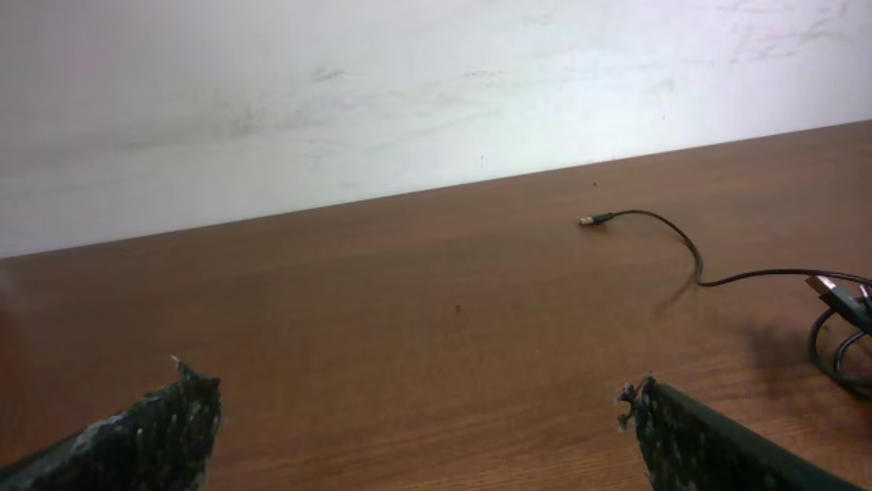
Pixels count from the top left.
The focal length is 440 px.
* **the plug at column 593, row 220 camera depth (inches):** 19.5
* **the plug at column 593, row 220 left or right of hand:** right
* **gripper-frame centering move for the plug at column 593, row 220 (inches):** right by 6.9; down by 4.7
